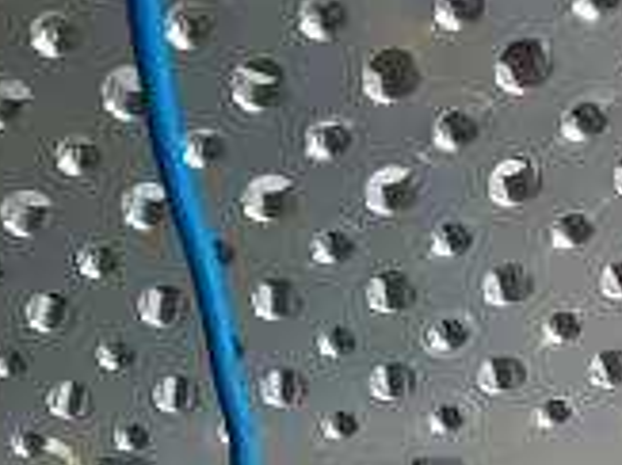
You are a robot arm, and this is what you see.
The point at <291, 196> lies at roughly 0.192 metres from the camera.
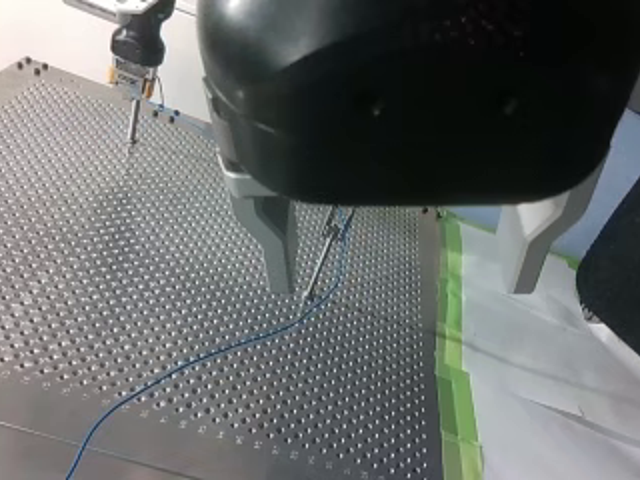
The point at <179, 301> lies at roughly 0.773 metres from the camera.
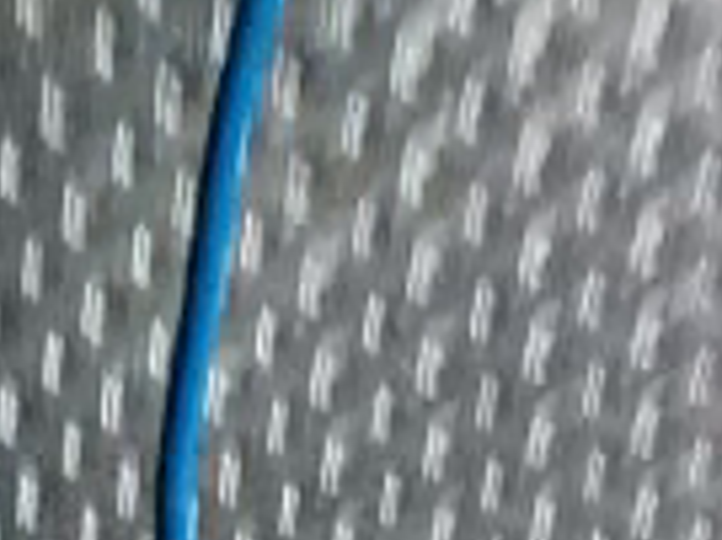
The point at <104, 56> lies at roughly 0.262 metres from the camera.
